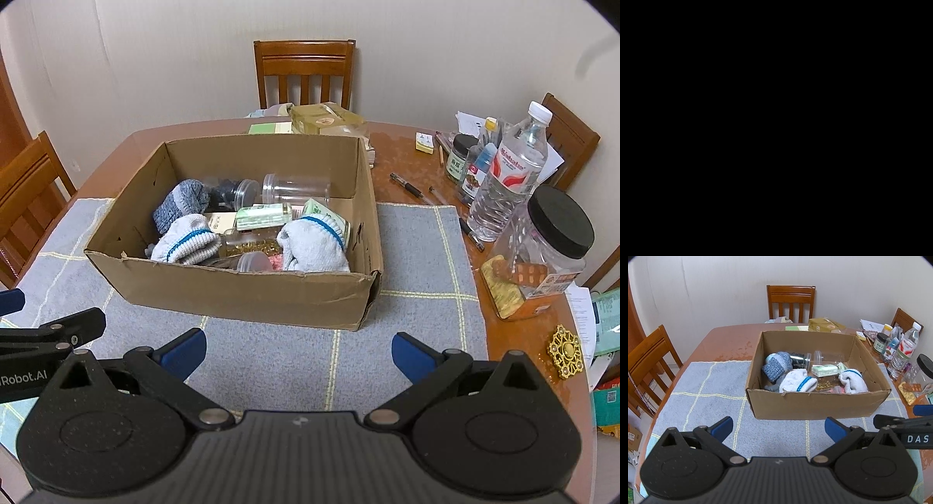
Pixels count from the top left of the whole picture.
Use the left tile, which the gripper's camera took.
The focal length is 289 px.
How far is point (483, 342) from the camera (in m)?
0.272
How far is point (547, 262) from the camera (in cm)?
20.9
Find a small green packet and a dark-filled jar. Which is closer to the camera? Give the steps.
Small green packet: pixel (264, 217), depth ≈ 31.5 cm
Dark-filled jar: pixel (233, 192), depth ≈ 37.5 cm
Comparison: 31.5 < 37.5
Answer: small green packet
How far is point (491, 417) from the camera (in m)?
0.048
